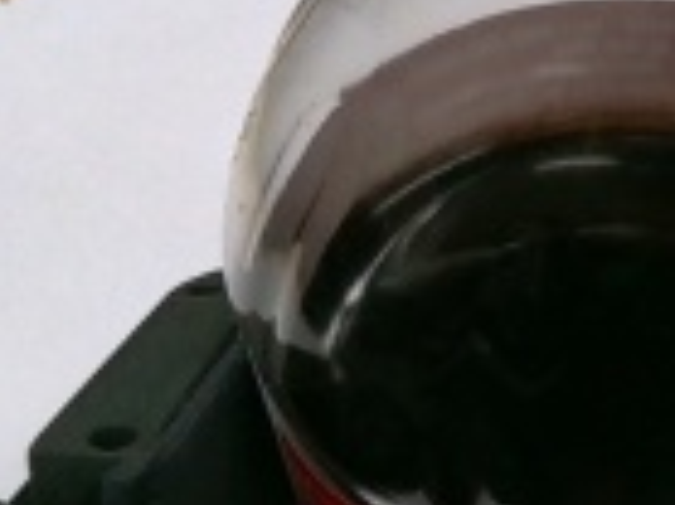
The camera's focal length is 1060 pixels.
> How far back from the spot at pixel <458, 16> is the spot at pixel <70, 26> along the optical axis?
approx. 20.6 cm
> What distance is the upright cola bottle seen at <648, 347> from the camera at?
approx. 6.2 cm
> Is the spot at pixel <463, 157> at less than 10 cm from the camera?
yes
> At what distance from the camera does the spot at pixel <662, 449> appear?
approx. 6.1 cm
> Distance, the upright cola bottle seen at <648, 347> to the spot at pixel <70, 26>?
approx. 23.4 cm
> What is the true 3D distance from the spot at pixel <565, 274> to the spot at pixel <662, 449>?
approx. 1.2 cm
> Distance of the spot at pixel <152, 434> from the lens?
approx. 7.9 cm
